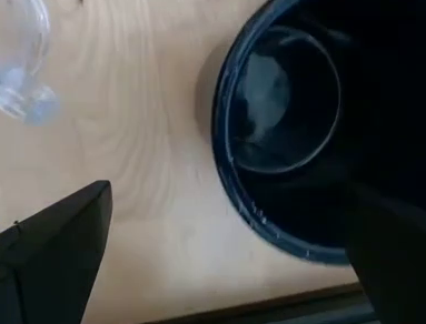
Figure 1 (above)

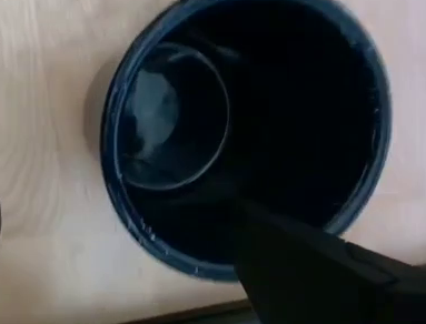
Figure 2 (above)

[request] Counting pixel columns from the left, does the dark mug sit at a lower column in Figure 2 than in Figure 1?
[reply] yes
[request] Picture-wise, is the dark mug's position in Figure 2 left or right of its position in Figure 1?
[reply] left
